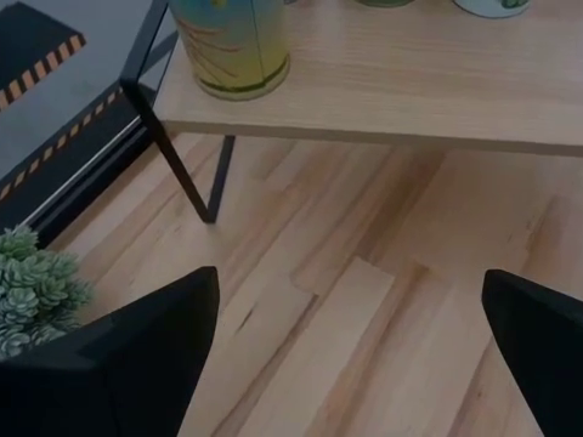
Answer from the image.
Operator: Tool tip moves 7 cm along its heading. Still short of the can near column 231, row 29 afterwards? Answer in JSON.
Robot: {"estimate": true}
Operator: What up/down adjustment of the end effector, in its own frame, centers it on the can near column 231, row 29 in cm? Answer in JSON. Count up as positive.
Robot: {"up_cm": 8}
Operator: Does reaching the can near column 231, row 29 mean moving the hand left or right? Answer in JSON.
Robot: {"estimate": "left"}
